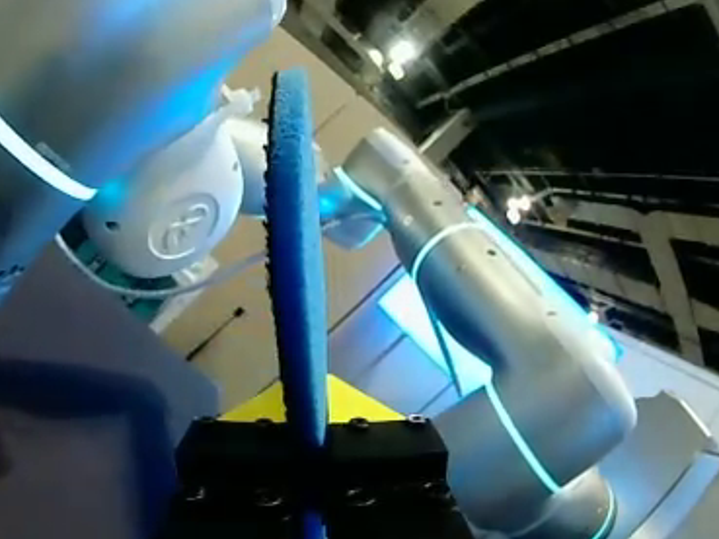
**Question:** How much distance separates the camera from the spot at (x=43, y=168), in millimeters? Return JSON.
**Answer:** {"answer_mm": 96}

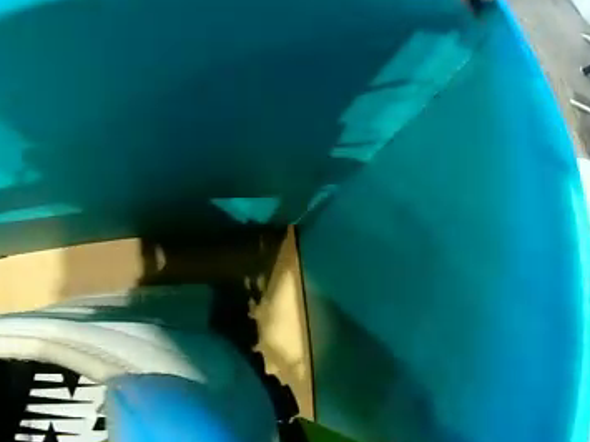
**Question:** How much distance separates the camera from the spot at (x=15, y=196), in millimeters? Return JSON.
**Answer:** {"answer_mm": 83}

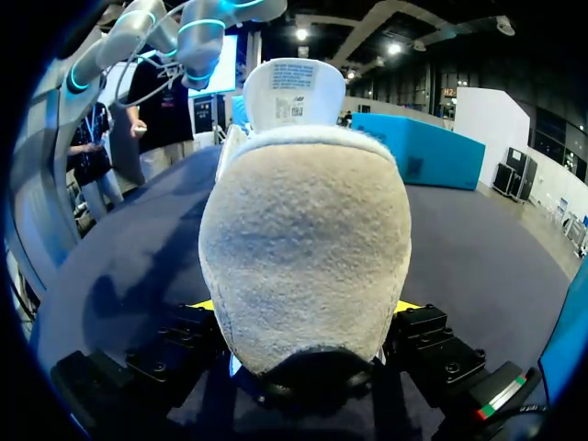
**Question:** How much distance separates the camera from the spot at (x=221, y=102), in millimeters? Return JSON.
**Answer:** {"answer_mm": 3496}

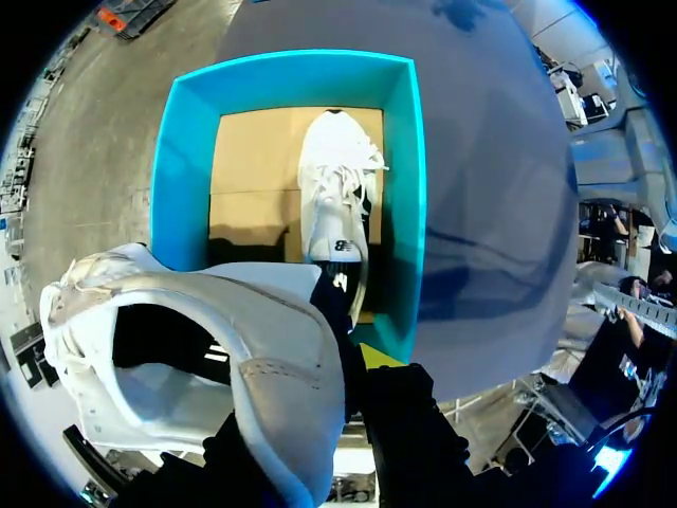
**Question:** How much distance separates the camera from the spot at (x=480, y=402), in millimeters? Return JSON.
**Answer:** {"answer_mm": 1407}

